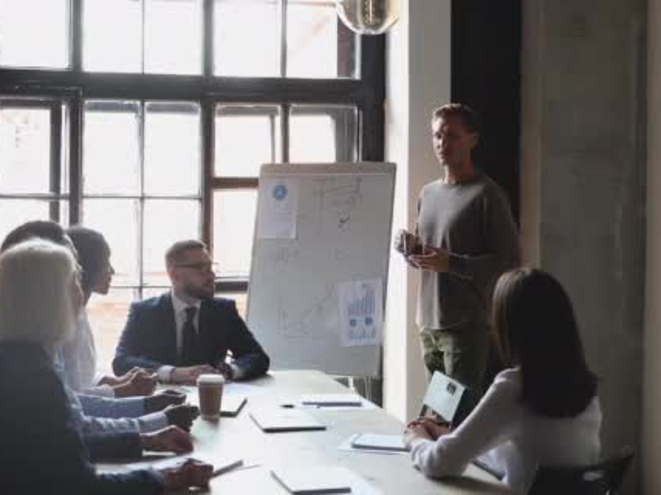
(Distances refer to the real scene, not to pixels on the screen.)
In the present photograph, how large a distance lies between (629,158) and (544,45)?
64cm

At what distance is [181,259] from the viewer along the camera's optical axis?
137 inches

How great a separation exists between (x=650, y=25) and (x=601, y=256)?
3.45 feet

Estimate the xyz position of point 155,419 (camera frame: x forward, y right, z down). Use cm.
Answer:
(233, -44, 43)

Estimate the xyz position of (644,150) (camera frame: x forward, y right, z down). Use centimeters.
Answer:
(427, 142, -44)

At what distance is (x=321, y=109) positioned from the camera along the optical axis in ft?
15.2

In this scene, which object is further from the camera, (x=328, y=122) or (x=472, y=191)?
(x=328, y=122)

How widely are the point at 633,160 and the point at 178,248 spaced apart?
7.01ft

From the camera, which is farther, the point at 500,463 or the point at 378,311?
the point at 378,311

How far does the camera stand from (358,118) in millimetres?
4640

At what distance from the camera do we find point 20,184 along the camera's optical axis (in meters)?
4.33

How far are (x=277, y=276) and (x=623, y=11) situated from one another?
6.42 feet

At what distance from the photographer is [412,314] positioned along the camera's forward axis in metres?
4.31

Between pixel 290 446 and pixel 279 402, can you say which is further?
pixel 279 402

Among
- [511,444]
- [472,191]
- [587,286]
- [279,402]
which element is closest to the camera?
[511,444]

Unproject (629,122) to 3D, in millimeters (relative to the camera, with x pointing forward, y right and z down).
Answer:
(4281, 1354, -565)

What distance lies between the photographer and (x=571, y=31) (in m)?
4.24

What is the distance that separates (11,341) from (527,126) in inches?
122

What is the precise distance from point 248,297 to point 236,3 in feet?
4.80

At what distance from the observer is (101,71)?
4.37m

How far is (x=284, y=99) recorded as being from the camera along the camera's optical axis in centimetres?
455

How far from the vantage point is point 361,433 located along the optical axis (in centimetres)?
241

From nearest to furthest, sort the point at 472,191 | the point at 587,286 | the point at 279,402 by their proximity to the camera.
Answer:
the point at 279,402
the point at 472,191
the point at 587,286
